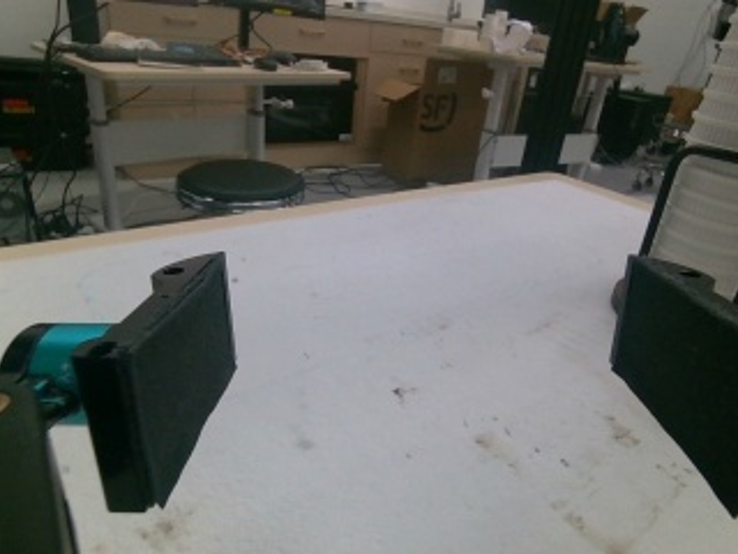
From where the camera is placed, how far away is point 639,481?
0.746ft

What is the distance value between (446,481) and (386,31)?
2873 mm

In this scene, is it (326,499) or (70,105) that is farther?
(70,105)

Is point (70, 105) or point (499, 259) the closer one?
point (499, 259)

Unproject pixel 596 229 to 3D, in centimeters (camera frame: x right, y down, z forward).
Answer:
(24.5, -5.1, 53.3)

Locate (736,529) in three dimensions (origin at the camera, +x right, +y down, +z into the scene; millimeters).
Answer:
(157, 107, 208)

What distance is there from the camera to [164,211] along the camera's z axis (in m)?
2.072

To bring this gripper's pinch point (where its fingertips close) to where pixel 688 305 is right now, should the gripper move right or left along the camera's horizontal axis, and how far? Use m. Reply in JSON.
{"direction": "right", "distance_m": 0.041}

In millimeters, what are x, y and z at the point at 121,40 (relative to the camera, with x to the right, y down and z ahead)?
(-771, -737, 1563)

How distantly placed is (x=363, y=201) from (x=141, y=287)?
263mm

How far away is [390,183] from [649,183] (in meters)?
1.844

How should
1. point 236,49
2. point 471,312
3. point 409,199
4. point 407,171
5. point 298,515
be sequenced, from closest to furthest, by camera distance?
point 298,515 < point 471,312 < point 409,199 < point 236,49 < point 407,171

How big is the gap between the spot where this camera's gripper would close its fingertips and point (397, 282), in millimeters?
268

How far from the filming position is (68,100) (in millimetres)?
2211

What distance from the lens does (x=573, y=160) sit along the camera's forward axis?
255.6 cm

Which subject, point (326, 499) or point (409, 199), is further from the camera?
point (409, 199)

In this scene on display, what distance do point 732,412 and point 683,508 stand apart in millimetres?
188

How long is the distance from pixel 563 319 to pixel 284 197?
0.951 meters

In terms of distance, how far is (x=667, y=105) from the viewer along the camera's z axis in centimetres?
389.2

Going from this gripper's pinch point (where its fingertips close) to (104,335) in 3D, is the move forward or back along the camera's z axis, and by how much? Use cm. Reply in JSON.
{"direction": "back", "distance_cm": 4.0}

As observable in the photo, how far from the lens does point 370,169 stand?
2914mm

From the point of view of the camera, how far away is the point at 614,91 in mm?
3447

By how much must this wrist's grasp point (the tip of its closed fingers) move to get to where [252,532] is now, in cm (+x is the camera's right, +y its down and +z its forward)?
(-5.6, 8.9, 7.6)

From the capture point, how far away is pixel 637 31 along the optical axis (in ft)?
10.690

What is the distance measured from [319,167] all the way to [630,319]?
2.846 m

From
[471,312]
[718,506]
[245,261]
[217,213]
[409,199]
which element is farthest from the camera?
[217,213]

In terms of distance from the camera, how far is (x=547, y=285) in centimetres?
40.2
